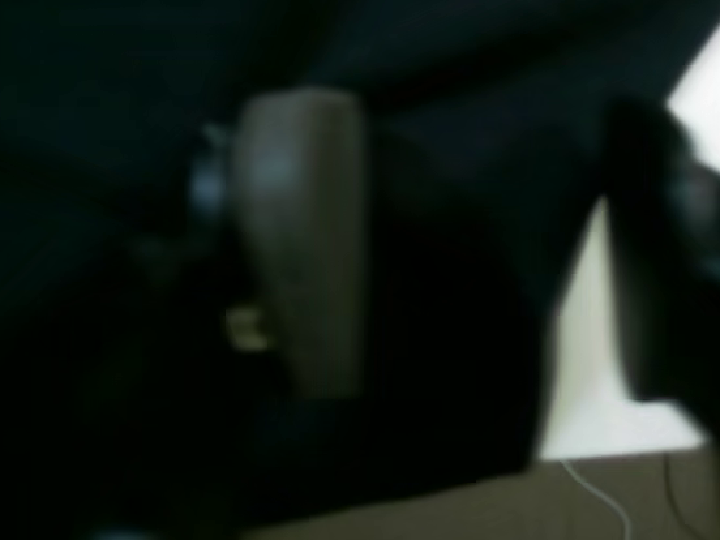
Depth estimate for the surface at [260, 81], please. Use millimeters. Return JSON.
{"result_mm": 116}
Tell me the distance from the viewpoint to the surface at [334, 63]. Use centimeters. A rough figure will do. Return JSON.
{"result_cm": 11}
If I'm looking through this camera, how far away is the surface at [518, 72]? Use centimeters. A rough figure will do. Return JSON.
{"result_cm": 11}
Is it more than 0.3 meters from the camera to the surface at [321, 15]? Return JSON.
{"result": false}
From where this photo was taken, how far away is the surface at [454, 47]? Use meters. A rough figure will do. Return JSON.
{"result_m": 0.11}
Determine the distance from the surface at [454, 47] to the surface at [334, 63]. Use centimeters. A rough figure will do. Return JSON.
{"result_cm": 2}
